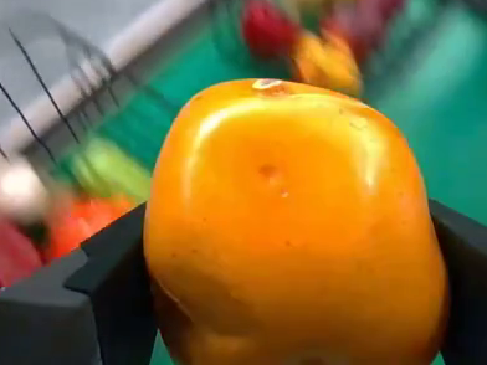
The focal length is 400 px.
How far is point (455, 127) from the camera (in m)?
0.447
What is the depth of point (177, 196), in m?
0.070
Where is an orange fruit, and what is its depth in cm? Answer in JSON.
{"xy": [295, 229], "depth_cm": 6.7}
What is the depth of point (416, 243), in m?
0.070
